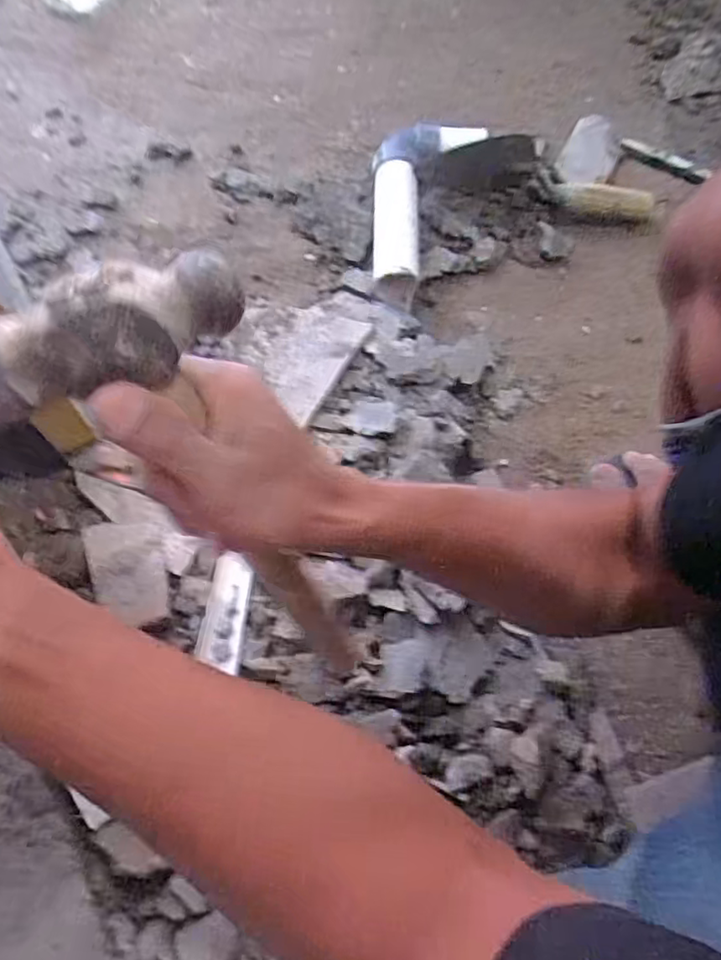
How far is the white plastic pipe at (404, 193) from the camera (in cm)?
72.5
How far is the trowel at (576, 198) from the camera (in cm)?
73.7
